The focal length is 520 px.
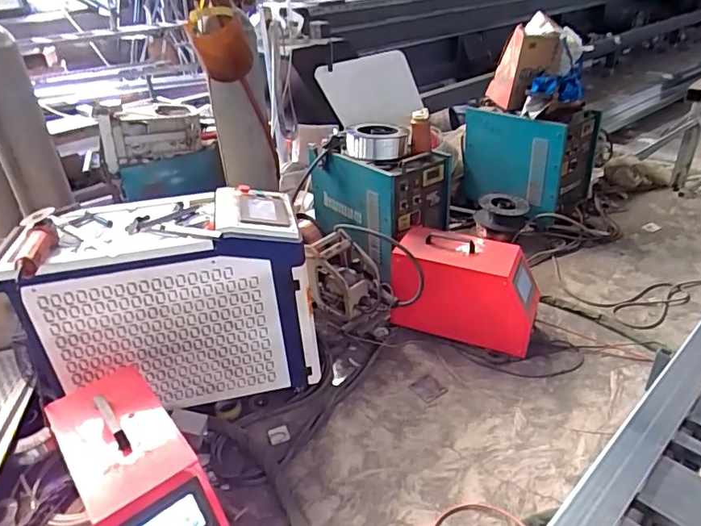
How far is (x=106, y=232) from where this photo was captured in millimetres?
1604

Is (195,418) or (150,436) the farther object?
(195,418)

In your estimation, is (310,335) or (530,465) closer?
(530,465)

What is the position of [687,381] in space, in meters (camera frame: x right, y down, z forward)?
(0.462, 0.163, 0.705)

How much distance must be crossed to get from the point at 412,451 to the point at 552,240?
5.066 feet

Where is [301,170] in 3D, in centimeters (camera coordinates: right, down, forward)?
(-27.6, -51.9, 291.1)

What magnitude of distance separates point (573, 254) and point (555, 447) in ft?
4.143

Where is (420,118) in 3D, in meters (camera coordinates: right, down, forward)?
(0.302, -0.619, 2.222)

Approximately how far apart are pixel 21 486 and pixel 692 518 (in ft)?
5.796

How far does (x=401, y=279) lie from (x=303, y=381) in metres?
0.558

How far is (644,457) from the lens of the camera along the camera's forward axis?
0.610 metres

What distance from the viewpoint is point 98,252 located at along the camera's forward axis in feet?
4.912

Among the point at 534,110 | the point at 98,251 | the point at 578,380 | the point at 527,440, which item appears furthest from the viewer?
the point at 534,110

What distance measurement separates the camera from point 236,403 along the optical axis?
1.834 metres

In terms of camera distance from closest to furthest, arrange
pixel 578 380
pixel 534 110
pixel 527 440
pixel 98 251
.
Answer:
pixel 98 251 → pixel 527 440 → pixel 578 380 → pixel 534 110

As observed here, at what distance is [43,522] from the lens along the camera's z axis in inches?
59.72

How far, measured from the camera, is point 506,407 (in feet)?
5.910

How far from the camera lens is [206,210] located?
167.9 cm

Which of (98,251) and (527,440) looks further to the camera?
(527,440)

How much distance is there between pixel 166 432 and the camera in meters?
1.365

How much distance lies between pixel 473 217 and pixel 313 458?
5.531 feet

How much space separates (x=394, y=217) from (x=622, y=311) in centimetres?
105.9

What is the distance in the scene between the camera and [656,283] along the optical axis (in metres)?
2.377
